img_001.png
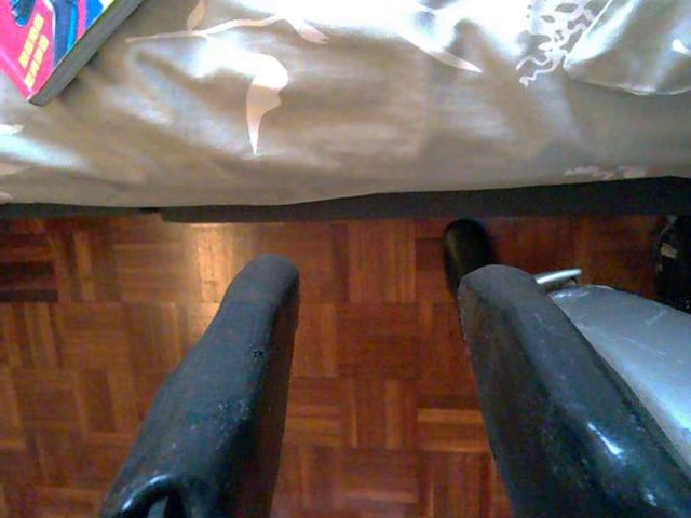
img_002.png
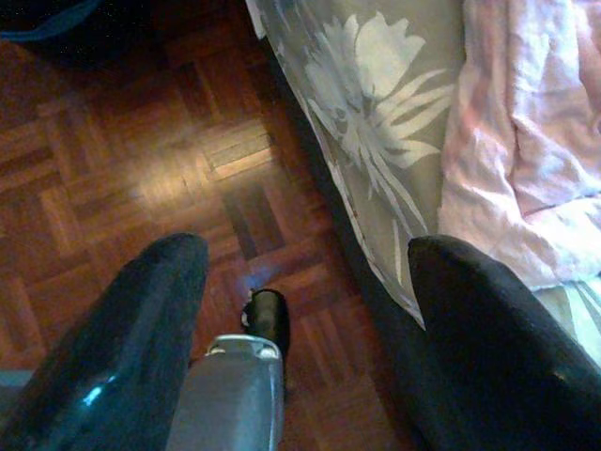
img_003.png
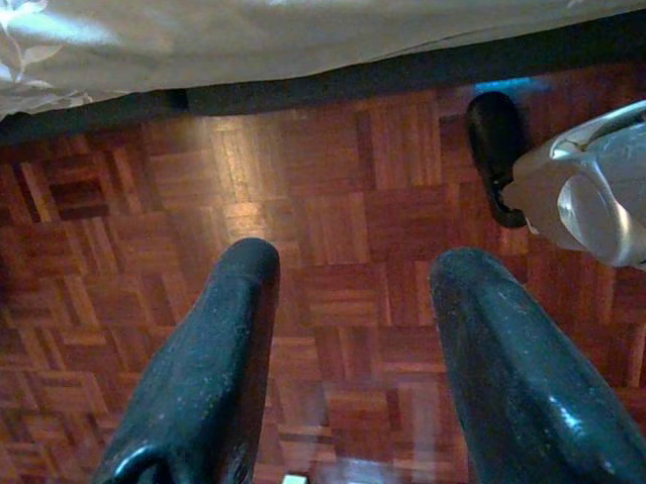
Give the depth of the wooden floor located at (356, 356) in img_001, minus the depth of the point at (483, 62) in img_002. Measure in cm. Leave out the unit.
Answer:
51.0
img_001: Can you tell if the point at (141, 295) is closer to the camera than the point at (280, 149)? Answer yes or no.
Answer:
No.
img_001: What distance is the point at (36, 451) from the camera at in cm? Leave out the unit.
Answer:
87.3
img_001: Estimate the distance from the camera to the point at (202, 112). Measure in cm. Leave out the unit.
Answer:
23.6
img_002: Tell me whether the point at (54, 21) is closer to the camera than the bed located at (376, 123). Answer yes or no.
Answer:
No.
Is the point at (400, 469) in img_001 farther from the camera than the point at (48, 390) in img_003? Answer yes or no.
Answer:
No.
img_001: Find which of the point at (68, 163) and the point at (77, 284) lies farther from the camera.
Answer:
point at (77, 284)
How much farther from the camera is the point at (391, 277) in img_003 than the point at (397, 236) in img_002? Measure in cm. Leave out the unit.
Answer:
40.1
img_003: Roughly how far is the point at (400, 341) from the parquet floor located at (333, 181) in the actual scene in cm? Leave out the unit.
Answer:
33.1
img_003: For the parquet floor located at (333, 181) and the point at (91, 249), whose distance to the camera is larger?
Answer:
point at (91, 249)
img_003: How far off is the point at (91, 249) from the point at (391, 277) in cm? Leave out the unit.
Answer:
62.0
